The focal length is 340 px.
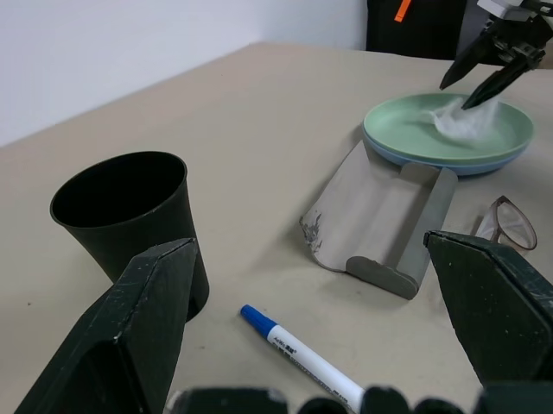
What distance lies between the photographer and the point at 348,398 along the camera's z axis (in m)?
0.184

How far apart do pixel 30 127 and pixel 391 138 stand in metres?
0.571

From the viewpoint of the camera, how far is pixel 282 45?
80.2 centimetres

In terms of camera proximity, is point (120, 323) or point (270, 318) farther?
point (270, 318)

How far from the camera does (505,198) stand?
0.292m

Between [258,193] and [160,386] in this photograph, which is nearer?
[160,386]

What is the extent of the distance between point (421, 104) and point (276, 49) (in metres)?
0.445

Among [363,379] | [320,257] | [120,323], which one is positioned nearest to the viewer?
[120,323]

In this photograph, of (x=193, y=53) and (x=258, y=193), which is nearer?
(x=258, y=193)

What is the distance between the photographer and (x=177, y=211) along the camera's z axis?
0.198 m

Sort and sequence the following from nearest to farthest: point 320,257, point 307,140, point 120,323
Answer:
point 120,323, point 320,257, point 307,140

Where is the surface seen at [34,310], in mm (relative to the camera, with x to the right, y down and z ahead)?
(-191, 81, 266)

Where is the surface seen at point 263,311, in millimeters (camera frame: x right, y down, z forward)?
(-10, 75, 246)

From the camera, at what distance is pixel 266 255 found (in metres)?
0.289

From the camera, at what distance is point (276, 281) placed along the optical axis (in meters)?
0.266

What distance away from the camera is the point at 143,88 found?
2.270 feet

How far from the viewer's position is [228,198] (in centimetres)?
35.8

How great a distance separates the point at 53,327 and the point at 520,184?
430 mm

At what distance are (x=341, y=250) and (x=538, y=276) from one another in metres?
0.215

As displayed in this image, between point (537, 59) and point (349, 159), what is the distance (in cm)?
22.5

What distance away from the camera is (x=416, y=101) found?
46.1 cm

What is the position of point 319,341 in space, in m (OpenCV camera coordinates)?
(0.028, 0.088, 0.223)

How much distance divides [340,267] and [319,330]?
0.058 m
